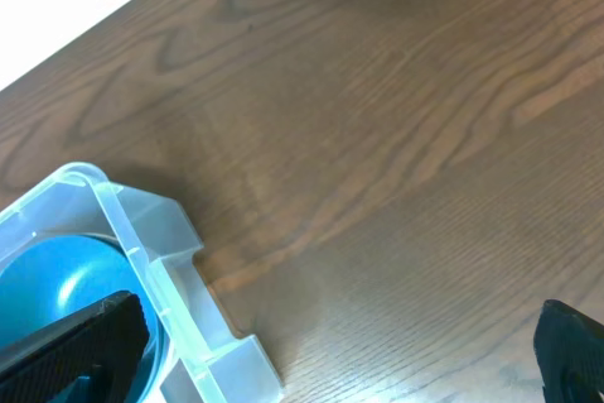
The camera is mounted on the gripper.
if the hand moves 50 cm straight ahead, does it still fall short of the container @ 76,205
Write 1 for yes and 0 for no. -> 0
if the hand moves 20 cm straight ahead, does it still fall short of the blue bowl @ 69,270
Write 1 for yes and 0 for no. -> 1
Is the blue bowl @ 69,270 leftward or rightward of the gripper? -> Left.
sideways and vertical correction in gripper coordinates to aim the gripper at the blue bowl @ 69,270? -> 25.6 cm left, 17.0 cm down.
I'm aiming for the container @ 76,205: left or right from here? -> Left.
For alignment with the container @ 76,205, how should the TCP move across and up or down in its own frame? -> 22.5 cm left, 9.5 cm down.
